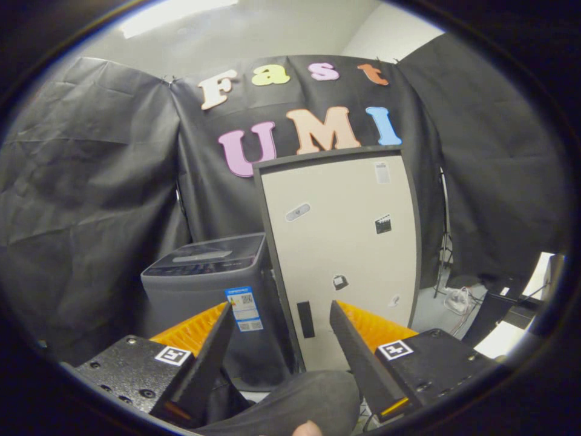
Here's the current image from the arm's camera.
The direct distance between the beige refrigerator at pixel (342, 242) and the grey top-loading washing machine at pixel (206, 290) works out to thirty-one centimetres.
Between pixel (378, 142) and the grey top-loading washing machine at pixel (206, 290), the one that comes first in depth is the grey top-loading washing machine at pixel (206, 290).
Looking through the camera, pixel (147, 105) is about sixty-six centimetres away.
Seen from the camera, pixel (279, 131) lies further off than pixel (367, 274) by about forty-four centimetres.
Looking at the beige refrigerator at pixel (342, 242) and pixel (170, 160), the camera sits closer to the beige refrigerator at pixel (342, 242).
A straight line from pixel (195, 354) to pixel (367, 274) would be forty-two centimetres long.
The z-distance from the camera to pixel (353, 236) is forty-one centimetres.
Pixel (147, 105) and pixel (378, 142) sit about one hundred twenty-one centimetres from each other.
